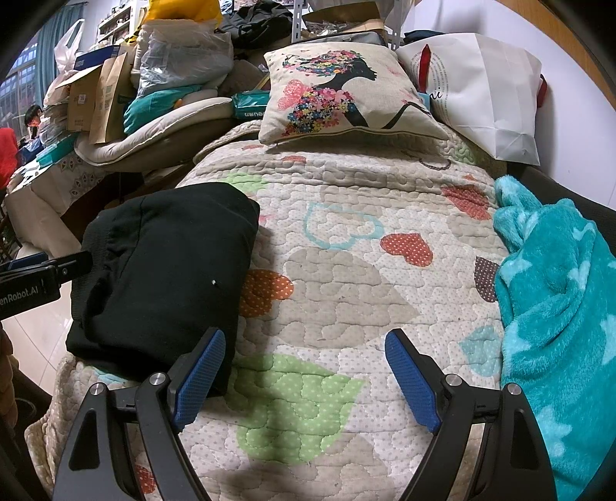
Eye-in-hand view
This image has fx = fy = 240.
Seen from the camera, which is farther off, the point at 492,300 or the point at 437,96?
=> the point at 437,96
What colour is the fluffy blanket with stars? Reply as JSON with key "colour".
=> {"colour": "teal"}
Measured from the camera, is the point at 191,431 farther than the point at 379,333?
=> no
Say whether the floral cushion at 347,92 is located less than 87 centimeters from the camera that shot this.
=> yes
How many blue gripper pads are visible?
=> There are two blue gripper pads.
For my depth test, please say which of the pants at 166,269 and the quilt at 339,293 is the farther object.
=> the quilt
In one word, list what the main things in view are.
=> Bedding
